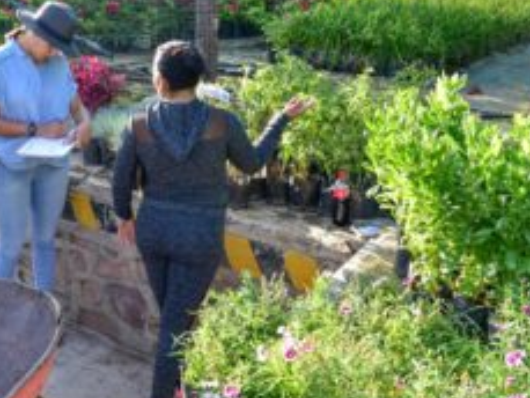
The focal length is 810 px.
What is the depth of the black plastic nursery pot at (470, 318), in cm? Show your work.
Opposite edges: (451, 298), (489, 330)
Actual span ≈ 17.0 cm
Span in the image = √((489 − 451)² + (330 − 298)²) = 50 px
Distance = focal length × actual span ÷ span in the image = 810 × 17.0 ÷ 50 = 275.4 cm
